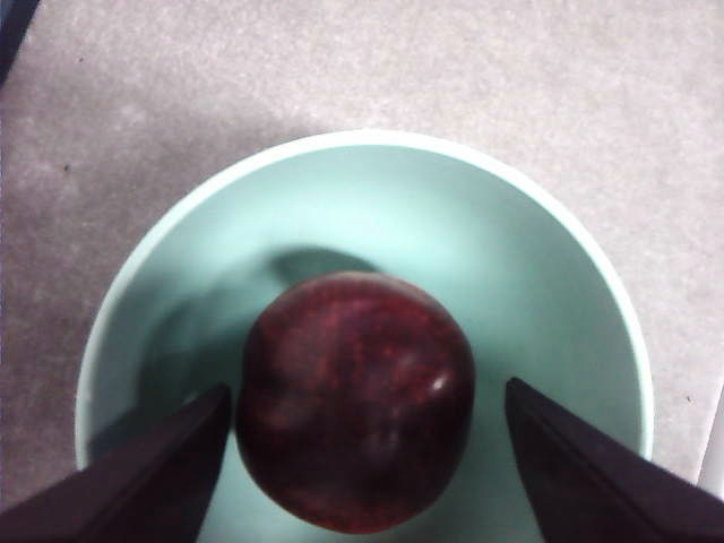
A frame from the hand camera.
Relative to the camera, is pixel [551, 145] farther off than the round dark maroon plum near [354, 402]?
yes

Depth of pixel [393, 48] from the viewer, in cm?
approximately 17.4 cm

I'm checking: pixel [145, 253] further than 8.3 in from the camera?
no

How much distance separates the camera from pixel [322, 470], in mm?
approximately 103 mm

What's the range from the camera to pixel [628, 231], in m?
approximately 0.179 m

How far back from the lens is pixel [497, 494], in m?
approximately 0.146 m

